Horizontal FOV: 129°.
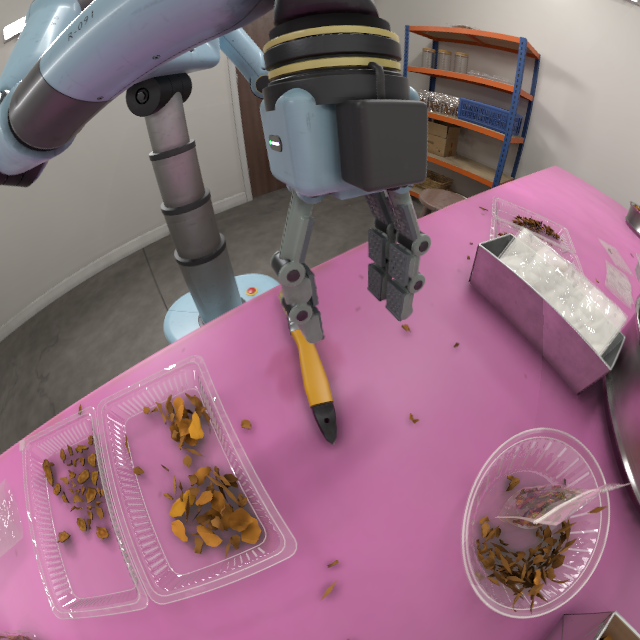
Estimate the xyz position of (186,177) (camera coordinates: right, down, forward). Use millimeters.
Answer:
(-322, -344, 576)

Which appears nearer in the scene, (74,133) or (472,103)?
(74,133)

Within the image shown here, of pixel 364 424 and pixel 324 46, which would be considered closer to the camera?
pixel 324 46

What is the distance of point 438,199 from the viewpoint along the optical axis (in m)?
1.242

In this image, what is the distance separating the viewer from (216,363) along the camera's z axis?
297 millimetres

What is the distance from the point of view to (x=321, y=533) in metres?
0.184

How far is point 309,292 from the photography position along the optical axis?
6.51 inches

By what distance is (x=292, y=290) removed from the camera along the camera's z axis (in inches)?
6.42

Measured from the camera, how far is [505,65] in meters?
1.141

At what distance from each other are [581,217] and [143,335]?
1945mm

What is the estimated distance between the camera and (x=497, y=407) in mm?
250

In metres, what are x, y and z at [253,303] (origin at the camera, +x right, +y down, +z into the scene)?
(-0.085, -0.021, 0.357)

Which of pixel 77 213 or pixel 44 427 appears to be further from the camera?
pixel 77 213

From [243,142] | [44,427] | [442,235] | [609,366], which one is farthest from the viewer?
[243,142]

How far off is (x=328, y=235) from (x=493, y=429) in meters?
1.719

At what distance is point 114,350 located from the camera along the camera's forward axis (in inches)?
47.69

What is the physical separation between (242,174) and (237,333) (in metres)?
2.166

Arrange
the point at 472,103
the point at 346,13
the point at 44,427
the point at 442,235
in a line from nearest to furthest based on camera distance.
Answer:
the point at 346,13 < the point at 44,427 < the point at 442,235 < the point at 472,103

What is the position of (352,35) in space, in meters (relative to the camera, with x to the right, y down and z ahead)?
(0.012, -0.105, 0.067)

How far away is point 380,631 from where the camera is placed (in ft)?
0.396

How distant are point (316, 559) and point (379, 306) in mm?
284

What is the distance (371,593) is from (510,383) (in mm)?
256

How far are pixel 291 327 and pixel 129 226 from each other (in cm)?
206.3
